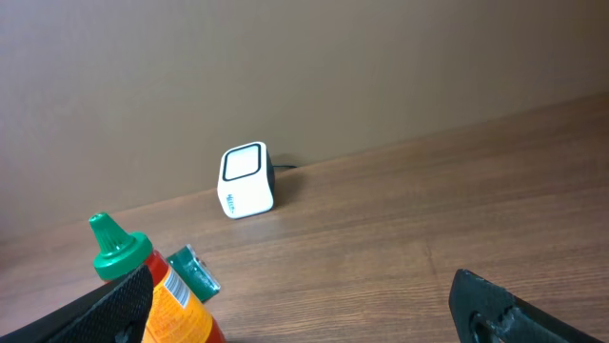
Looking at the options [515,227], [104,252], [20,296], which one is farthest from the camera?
[20,296]

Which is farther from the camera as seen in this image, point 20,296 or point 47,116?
point 47,116

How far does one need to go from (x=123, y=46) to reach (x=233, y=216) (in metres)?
0.372

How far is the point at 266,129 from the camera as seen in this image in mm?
611

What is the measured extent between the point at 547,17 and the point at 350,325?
555 millimetres

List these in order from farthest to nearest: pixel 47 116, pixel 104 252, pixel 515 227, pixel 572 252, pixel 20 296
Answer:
pixel 47 116
pixel 20 296
pixel 515 227
pixel 572 252
pixel 104 252

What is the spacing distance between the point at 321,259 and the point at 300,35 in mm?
372

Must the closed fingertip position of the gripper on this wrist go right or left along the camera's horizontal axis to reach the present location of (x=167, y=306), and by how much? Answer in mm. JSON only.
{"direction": "left", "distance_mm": 104}

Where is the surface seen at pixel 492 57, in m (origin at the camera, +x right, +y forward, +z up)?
(0.324, 0.519, 0.191)

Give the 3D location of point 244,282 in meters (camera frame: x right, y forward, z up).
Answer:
(-0.072, 0.384, -0.139)

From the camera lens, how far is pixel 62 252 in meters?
0.625

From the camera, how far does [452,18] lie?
497 mm

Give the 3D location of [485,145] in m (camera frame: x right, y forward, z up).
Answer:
(0.297, 0.495, 0.041)

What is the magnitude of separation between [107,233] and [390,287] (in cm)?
25.7

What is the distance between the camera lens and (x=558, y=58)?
0.511 m

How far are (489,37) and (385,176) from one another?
287 millimetres

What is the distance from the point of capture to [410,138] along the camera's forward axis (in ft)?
1.957

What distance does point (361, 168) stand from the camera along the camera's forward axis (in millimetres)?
558

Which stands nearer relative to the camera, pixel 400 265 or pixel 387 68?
pixel 400 265

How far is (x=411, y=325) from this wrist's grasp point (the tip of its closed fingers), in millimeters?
223

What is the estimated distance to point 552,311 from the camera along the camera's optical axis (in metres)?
0.243

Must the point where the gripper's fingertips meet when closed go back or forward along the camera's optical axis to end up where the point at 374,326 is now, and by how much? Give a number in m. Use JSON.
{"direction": "forward", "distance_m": 0.184}

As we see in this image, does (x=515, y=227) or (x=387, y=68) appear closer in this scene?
(x=515, y=227)

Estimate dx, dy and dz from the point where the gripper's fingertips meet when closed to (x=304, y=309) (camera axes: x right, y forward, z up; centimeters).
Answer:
(0.3, 22.5, -10.9)

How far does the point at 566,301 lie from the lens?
9.72 inches

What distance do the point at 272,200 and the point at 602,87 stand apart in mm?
598

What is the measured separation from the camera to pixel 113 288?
76 mm
